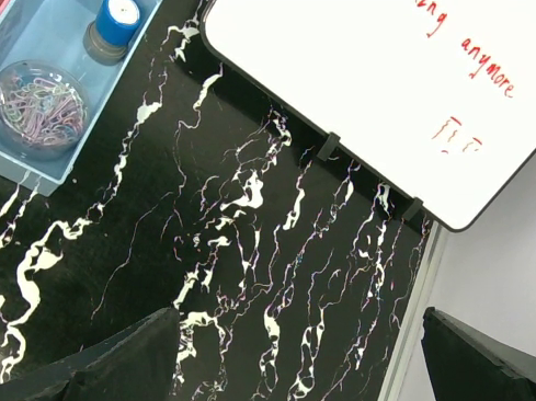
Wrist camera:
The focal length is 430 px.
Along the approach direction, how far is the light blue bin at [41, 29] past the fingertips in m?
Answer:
about 0.283 m
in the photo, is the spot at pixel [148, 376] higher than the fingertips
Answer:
no
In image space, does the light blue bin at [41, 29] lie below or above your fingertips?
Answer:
above
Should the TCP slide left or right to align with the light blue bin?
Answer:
left
